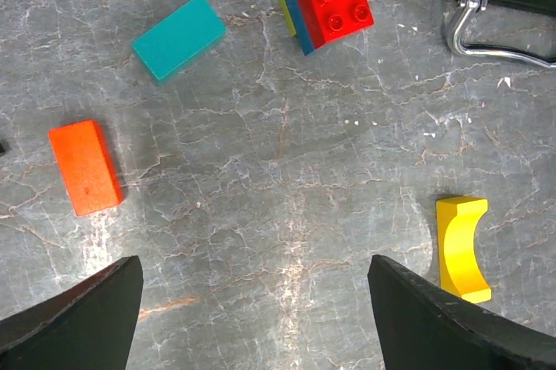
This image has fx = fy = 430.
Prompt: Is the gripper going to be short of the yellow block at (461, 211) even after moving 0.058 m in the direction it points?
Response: Yes.

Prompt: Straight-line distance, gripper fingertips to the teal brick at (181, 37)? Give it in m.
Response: 0.159

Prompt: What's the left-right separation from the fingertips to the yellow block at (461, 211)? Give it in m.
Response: right: 0.142

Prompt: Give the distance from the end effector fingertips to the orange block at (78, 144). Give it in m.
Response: 0.148

